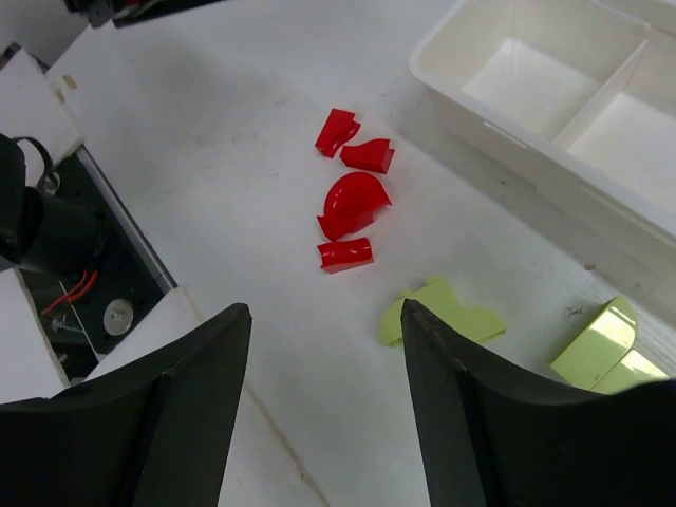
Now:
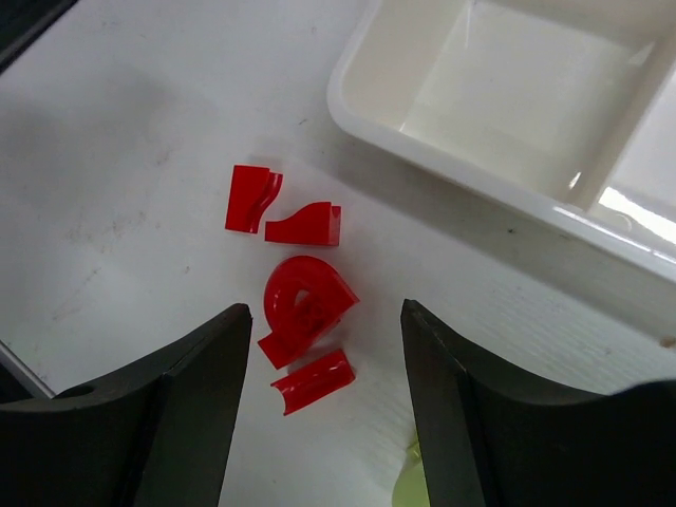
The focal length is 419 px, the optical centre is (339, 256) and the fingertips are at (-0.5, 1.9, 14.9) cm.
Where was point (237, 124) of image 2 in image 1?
[339, 88]
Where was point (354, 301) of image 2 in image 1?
[388, 203]
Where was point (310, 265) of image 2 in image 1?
[364, 178]
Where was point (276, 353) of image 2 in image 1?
[325, 228]
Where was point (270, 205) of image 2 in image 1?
[347, 141]
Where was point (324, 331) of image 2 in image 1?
[361, 221]
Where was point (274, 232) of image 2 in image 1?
[346, 154]
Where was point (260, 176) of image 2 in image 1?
[347, 118]
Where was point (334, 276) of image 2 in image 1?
[378, 186]
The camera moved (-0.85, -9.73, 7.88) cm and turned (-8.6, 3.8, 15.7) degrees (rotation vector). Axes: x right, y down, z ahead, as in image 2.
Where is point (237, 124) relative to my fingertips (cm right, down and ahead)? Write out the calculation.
In image 1: (339, 88)
Lens distortion: small
With the camera's turn undone = (339, 88) rotated by (8.6, -3.8, -15.7) degrees = (252, 20)
Shift in y = 20 - 124 = -104 px
Pixels from centre = 20 - 256 = -236 px
Depth = (focal length × move down - pixels from centre × move ahead) / shift = (419 × (-9.73) - (-236) × 7.88) / (-104) = (-4076.87 - (-1859.68)) / (-104) = -2217.19 / (-104) = 21.3 cm
Right of the camera = (x - centre x) × depth / focal length = (237 - 339) × 21.3 / 419 = -5.2 cm
Down from the camera = (y - centre y) × depth / focal length = (124 - 256) × 21.3 / 419 = -6.7 cm
Offset = (right, down, depth) - fingertips = (-5.2, -6.7, 21.3) - (-0.5, 1.9, 14.9) = (-4.7, -8.6, 6.4) cm
Would closing now pinch that exact spot? no
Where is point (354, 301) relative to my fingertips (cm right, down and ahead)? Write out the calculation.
In image 1: (388, 203)
Lens distortion: small
With the camera's turn undone = (388, 203) rotated by (8.6, -3.8, -15.7) degrees = (336, 131)
Shift in y = 131 - 301 = -170 px
Pixels from centre = 131 - 256 = -125 px
Depth = (focal length × move down - pixels from centre × move ahead) / shift = (419 × (-9.73) - (-125) × 7.88) / (-170) = (-4076.87 - (-985)) / (-170) = -3091.87 / (-170) = 18.2 cm
Right of the camera = (x - centre x) × depth / focal length = (354 - 339) × 18.2 / 419 = 0.7 cm
Down from the camera = (y - centre y) × depth / focal length = (301 - 256) × 18.2 / 419 = 2.0 cm
Offset = (right, down, depth) - fingertips = (0.7, 2.0, 18.2) - (-0.5, 1.9, 14.9) = (1.2, 0.1, 3.3) cm
Would closing now pinch that exact spot? no
